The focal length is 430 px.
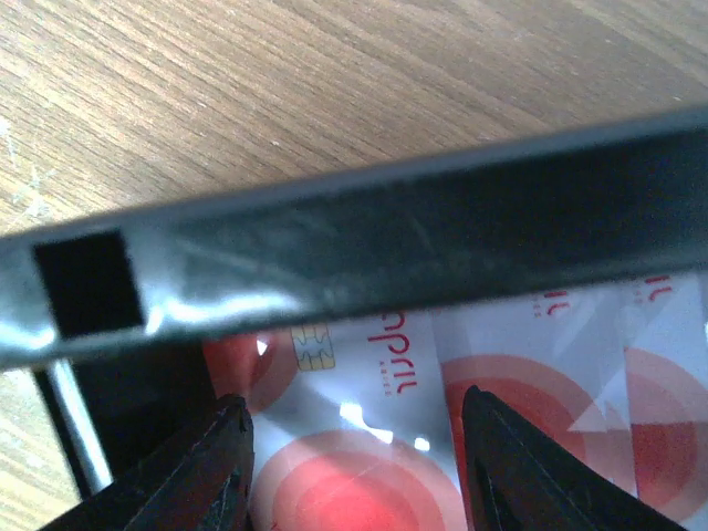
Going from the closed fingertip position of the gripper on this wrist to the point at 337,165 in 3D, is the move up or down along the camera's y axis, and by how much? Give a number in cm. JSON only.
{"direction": "up", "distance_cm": 5.7}

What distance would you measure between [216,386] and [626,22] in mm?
124

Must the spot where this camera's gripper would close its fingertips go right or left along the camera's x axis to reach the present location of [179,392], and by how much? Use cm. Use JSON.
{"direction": "left", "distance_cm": 4.0}

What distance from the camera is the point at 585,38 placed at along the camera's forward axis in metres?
0.093

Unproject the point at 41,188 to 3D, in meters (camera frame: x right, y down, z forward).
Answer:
(-0.080, -0.020, 0.110)

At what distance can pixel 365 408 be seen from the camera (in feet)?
0.336

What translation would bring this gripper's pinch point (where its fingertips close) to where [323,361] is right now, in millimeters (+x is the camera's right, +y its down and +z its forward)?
(-8, -11, 6)

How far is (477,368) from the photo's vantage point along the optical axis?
10.0 cm

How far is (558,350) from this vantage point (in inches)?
3.82

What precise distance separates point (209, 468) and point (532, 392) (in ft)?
0.233

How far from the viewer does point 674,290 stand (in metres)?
0.092

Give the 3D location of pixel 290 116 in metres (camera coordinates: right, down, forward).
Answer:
(-0.015, -0.035, 0.101)

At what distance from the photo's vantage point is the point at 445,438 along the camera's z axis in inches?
4.01

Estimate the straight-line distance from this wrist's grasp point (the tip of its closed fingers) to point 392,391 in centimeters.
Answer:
1.0

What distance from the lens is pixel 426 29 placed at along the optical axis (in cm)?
9.5

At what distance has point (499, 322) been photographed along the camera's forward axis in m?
0.098

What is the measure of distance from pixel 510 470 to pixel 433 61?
8.4 centimetres

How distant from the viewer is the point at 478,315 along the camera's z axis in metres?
0.098

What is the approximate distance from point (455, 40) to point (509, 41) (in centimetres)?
1.2

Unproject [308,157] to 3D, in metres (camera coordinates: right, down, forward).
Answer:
(-0.011, -0.026, 0.103)

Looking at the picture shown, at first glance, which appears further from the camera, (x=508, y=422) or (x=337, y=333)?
(x=337, y=333)

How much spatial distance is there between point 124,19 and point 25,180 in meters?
0.048

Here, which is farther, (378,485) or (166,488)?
(378,485)

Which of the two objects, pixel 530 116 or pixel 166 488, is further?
pixel 530 116
